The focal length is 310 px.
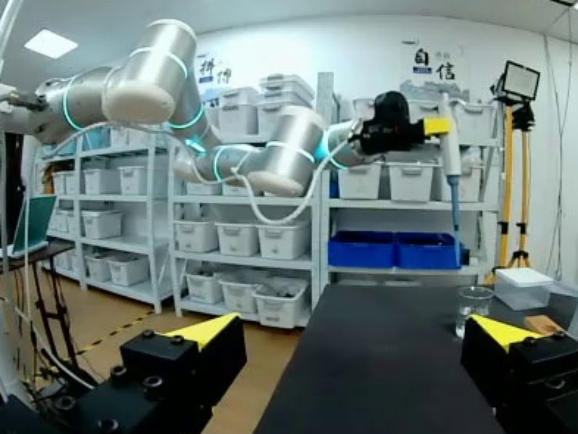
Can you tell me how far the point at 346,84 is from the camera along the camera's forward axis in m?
2.38

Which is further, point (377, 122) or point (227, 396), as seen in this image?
point (227, 396)

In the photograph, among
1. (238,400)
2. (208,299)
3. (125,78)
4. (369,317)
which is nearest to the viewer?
(125,78)

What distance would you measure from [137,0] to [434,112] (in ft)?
8.87

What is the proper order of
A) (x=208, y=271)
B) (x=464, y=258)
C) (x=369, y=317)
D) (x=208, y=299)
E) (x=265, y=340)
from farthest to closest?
(x=208, y=271)
(x=208, y=299)
(x=265, y=340)
(x=464, y=258)
(x=369, y=317)

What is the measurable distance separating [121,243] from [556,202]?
3854 mm

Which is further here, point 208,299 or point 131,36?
point 131,36

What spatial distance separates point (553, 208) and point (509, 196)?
38.54 inches

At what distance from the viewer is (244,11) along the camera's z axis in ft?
7.85

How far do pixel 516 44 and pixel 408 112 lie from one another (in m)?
2.65

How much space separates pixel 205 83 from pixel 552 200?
3355 millimetres

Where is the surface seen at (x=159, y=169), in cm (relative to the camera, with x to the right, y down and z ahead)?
(-116.8, -40.0, 258.0)

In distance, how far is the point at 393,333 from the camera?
507mm

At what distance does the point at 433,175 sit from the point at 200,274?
1978 millimetres

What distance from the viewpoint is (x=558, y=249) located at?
1900mm

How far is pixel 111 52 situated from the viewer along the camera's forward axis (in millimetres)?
2993

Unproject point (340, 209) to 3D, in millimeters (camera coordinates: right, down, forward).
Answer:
(414, -60, 2484)

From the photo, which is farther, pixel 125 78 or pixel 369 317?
pixel 369 317

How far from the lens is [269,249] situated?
2.11 meters

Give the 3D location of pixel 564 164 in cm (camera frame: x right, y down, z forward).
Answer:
(233.5, -46.2, 186.8)

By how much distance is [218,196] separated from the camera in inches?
86.23

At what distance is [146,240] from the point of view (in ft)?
9.15

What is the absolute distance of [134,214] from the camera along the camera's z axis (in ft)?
9.97
